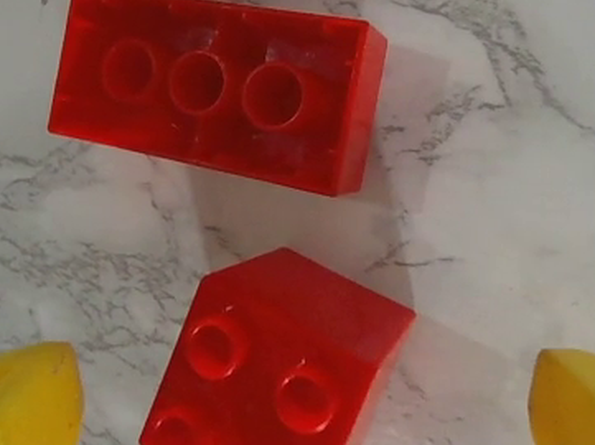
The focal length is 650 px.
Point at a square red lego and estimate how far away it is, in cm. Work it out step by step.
Position in the image: (272, 381)
Edges: (178, 340), (357, 427)
Size in pixels = √((357 − 178)² + (427 − 340)²) = 199 px
Physical size ≈ 3.0 cm
Depth = focal length × physical size / size in pixels = 650 × 3.0 / 199 = 9.8 cm
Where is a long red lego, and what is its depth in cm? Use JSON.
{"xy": [213, 86], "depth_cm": 12.7}
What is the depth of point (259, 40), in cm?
12.3
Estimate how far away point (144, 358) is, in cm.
15.1
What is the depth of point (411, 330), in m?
0.131
